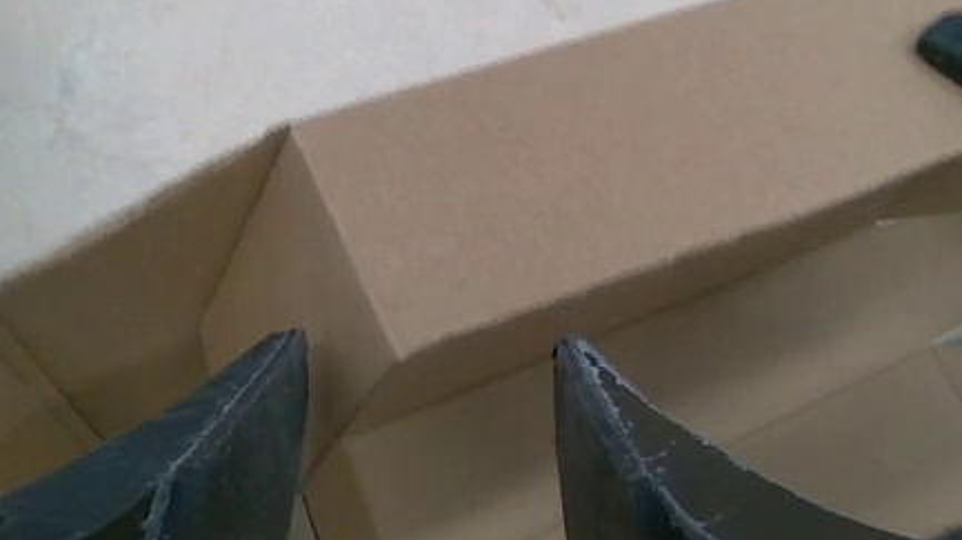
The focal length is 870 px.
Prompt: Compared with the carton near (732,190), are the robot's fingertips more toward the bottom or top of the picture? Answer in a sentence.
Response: The robot's fingertips are nearer the bottom of the picture than the carton near (732,190).

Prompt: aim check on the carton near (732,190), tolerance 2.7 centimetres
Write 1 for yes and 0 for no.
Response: 0

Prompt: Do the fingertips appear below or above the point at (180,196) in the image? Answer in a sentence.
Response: The fingertips appear below the point at (180,196) in the image.

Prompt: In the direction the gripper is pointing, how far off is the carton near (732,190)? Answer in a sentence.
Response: The forward distance from the fingertips along the approach axis to the carton near (732,190) is 3.5 centimetres.

